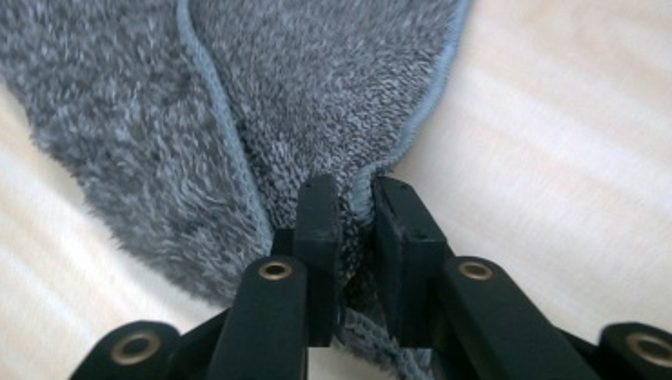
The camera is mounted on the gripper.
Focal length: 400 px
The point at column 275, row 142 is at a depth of 151 mm.
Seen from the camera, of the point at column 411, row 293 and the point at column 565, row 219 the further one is the point at column 565, row 219.
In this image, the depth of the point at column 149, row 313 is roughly 127 mm.
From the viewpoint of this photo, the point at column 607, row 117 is 156 mm away.
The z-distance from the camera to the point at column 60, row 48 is 174 mm.
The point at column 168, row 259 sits 130 mm from the camera.
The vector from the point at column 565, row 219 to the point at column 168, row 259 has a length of 140 mm.
